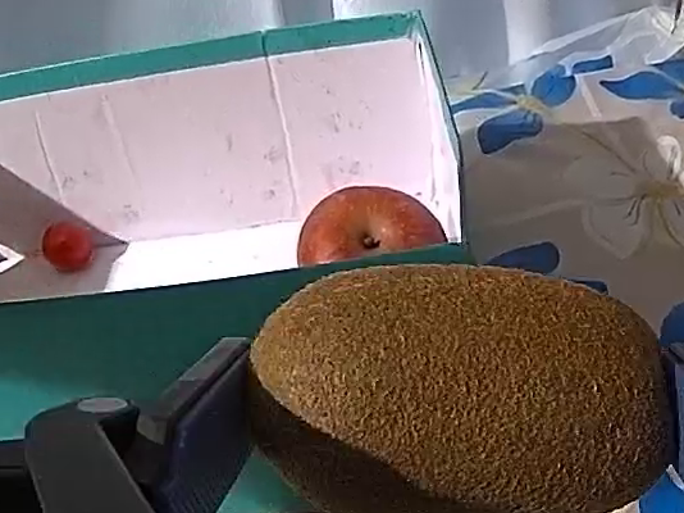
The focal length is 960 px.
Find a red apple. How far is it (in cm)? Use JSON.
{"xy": [354, 221], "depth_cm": 40.0}
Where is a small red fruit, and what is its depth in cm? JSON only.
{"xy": [69, 244], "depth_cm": 49.1}
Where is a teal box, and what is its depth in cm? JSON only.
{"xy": [197, 157], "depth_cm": 48.2}
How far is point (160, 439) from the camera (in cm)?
9.7
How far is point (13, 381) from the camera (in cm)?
28.4
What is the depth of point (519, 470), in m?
0.114
